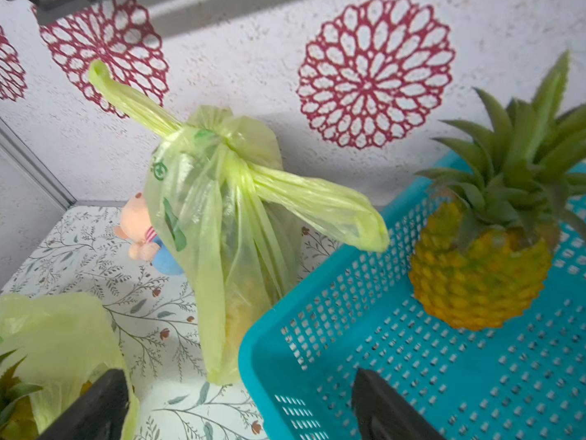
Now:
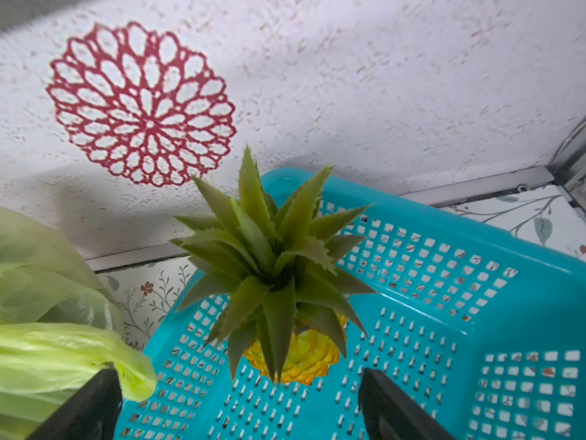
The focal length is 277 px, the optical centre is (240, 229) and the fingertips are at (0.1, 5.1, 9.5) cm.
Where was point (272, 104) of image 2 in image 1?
[490, 81]
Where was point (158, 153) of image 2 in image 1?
[358, 114]
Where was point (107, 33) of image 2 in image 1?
[379, 3]
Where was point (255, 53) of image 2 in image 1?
[498, 30]
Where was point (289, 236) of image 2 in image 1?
[557, 142]
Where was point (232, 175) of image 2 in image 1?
[414, 148]
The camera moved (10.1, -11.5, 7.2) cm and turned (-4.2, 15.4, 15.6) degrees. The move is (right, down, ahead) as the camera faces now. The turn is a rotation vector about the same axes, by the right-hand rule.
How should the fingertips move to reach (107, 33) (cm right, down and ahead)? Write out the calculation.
Same point in image 1: (379, 3)
Lens distortion: small
Without the rotation = (379, 3) rotated by (4.2, -15.4, -15.6) degrees = (236, -36)
Parallax in x = 236 - 107 = 129 px
Pixels from centre = 236 - 240 = -4 px
Depth = (focal length × move right - pixels from centre × move ahead) / parallax = (277 × 10.1 - (-4) × 7.2) / 129 = (2797.7 - (-28.8)) / 129 = 2826.5 / 129 = 21.9 cm
Right of the camera ≈ -10.5 cm
Down from the camera ≈ -14.5 cm
Offset = (right, down, depth) - fingertips = (-10.5, -14.5, 21.9) - (0.1, 5.1, 9.5) = (-10.6, -19.6, 12.4) cm
Between the fingers? no
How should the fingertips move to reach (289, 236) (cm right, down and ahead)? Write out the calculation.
Same point in image 1: (557, 142)
Lens distortion: small
Without the rotation = (557, 142) rotated by (4.2, -15.4, -15.6) degrees = (402, 81)
Parallax in y = 81 - 236 = -155 px
Pixels from centre = 81 - 229 = -148 px
Depth = (focal length × move down - pixels from centre × move ahead) / parallax = (277 × (-11.5) - (-148) × 7.2) / (-155) = (-3185.5 - (-1065.6)) / (-155) = -2119.9 / (-155) = 13.7 cm
Right of the camera = (x - centre x) × depth / focal length = (289 - 240) × 13.7 / 277 = 2.4 cm
Down from the camera = (y - centre y) × depth / focal length = (236 - 229) × 13.7 / 277 = 0.3 cm
Offset = (right, down, depth) - fingertips = (2.4, 0.3, 13.7) - (0.1, 5.1, 9.5) = (2.3, -4.8, 4.2) cm
Between the fingers? no
